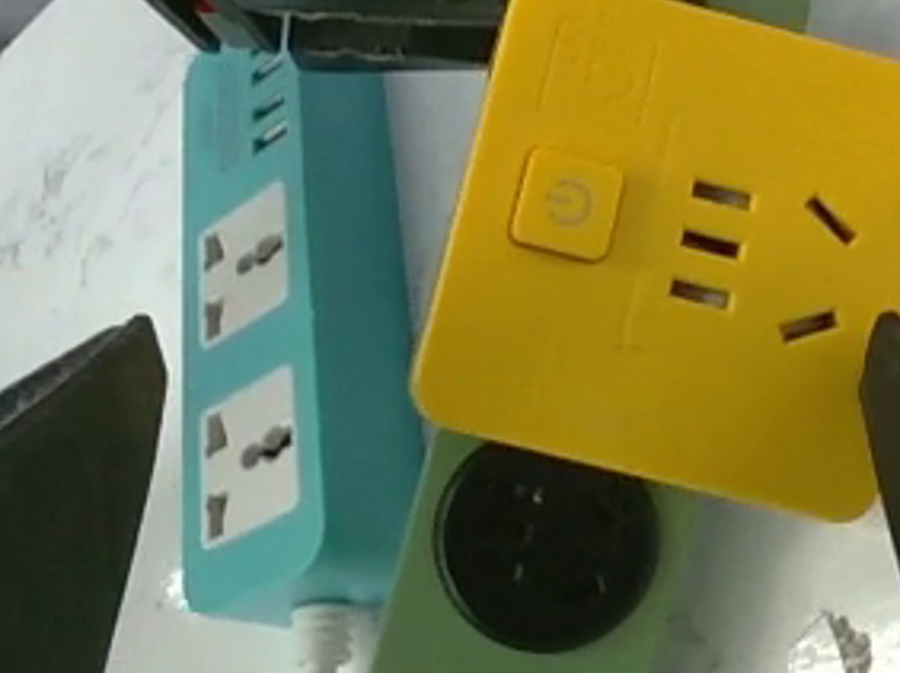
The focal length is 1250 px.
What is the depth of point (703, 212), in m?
0.154
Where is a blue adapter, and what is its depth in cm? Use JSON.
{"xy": [301, 425], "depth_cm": 27.0}
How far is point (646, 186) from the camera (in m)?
0.154
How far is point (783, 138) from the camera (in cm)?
15.5
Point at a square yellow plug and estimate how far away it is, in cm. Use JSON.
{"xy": [700, 192], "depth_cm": 15.6}
